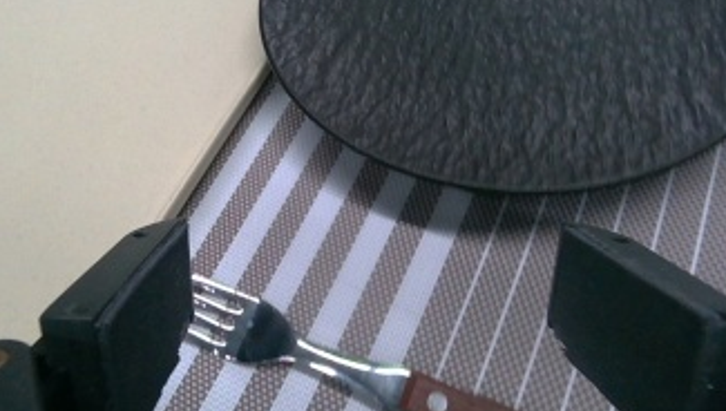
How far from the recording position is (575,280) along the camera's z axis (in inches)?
3.66

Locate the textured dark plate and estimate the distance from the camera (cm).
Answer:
(535,56), 20.6 cm

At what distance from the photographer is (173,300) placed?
0.278 feet

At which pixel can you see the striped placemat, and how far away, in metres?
(523, 287), 0.174 metres

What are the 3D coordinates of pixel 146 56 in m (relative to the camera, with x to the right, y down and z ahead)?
(-0.110, -0.076, 0.240)

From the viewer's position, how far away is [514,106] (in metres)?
0.193

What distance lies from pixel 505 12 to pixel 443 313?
0.135 m

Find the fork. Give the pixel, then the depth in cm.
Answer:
(345, 371), 16.2 cm

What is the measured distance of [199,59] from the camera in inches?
9.28

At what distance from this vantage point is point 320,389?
0.532ft

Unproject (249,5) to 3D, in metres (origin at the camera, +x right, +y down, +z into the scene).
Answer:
(-0.059, -0.104, 0.250)

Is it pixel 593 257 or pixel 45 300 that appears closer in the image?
pixel 593 257

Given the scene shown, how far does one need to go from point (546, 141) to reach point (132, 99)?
0.609 feet

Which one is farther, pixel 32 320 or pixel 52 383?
pixel 32 320

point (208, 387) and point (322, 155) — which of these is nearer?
point (208, 387)

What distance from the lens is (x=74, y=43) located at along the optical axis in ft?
0.819

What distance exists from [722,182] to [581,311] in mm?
134

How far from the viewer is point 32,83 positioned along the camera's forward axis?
23.9cm

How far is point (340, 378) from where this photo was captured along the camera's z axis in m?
0.163

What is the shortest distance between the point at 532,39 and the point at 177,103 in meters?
0.160
